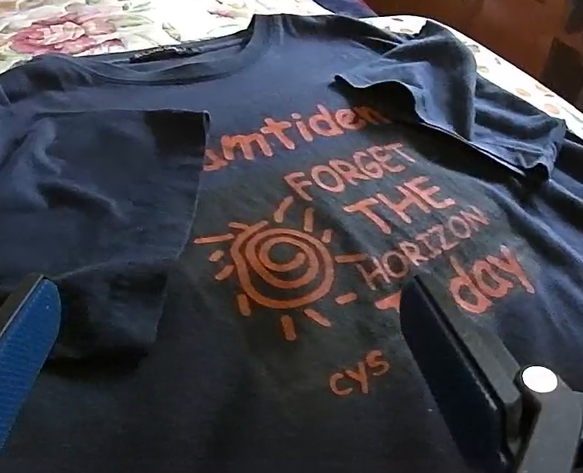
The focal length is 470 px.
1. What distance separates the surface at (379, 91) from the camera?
35.4 centimetres
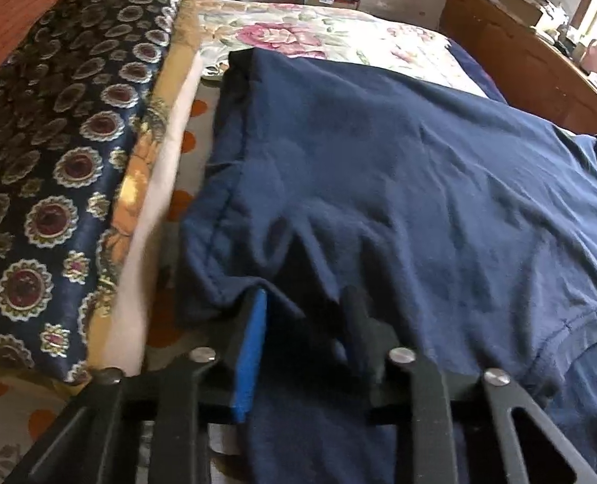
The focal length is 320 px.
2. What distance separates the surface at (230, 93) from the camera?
18.7 centimetres
